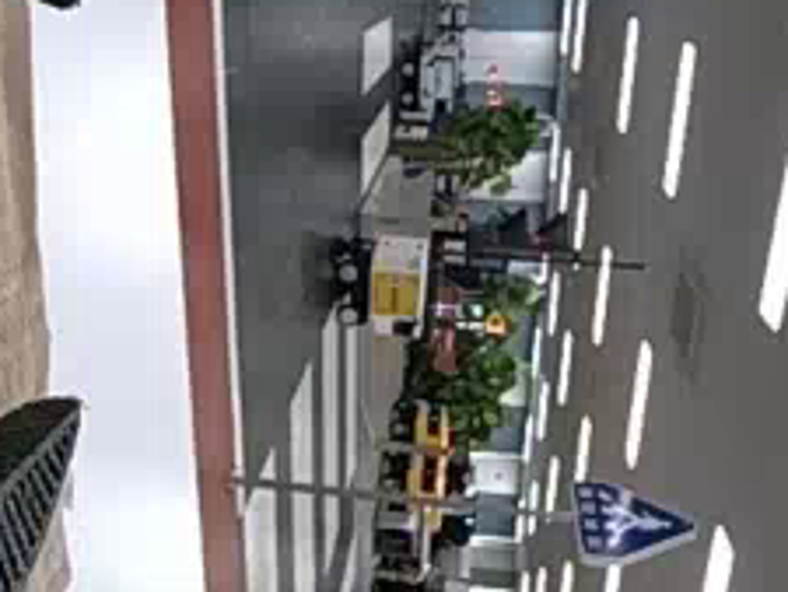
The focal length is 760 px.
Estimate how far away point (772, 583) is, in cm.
390.4
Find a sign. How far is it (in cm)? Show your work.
Pixel: (628, 530)
Endpoints: (579, 523), (691, 523)
Size in the image = 691 - 579 = 112 px
Physical size ~ 47.7 cm
Depth = focal length * physical size / size in the image = 760 * 47.7 / 112 = 323.7 cm
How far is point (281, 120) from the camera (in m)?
4.11
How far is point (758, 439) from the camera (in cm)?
422.5
